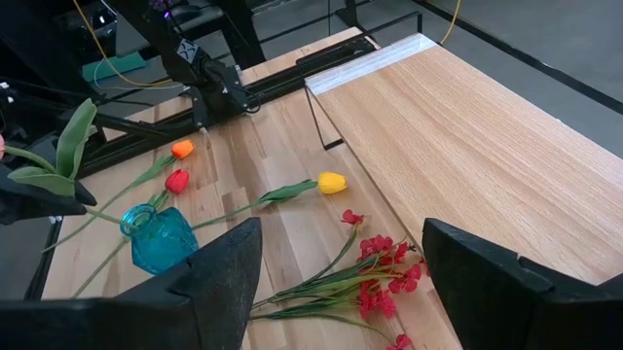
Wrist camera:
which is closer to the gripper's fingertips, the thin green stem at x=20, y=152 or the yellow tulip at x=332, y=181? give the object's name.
thin green stem

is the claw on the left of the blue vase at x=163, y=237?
No

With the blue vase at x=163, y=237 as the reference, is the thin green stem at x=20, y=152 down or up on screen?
up

